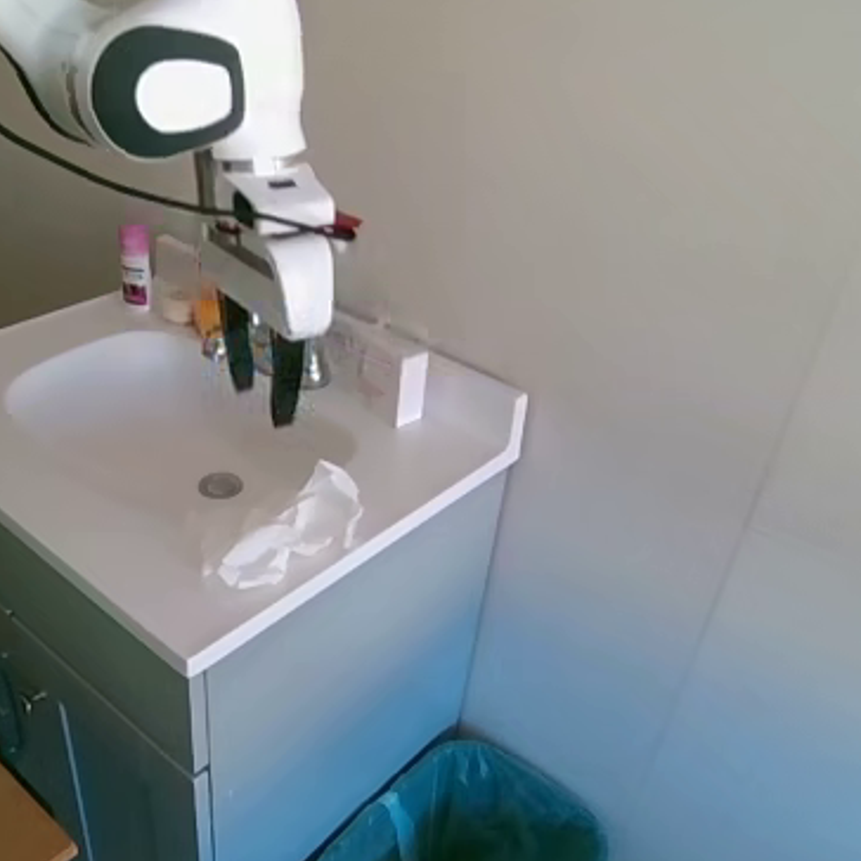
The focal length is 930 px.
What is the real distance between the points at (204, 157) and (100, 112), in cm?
10.3
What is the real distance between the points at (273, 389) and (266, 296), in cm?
8.5
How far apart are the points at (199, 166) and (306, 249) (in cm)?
11.4
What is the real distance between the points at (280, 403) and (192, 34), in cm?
29.1
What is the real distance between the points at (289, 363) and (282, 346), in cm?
1.9
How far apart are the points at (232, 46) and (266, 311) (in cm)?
19.1
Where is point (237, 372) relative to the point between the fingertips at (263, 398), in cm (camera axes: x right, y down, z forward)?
-2.5, -2.6, 2.3
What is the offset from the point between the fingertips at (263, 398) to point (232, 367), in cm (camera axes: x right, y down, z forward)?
-3.0, -3.0, 1.9
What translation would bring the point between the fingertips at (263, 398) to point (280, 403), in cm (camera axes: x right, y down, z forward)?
1.7, 0.9, -4.9
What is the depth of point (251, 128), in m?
0.687
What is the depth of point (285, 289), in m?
0.691
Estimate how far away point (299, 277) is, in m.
0.693
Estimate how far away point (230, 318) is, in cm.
83.4
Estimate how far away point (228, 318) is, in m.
0.838
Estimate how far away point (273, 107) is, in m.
0.685
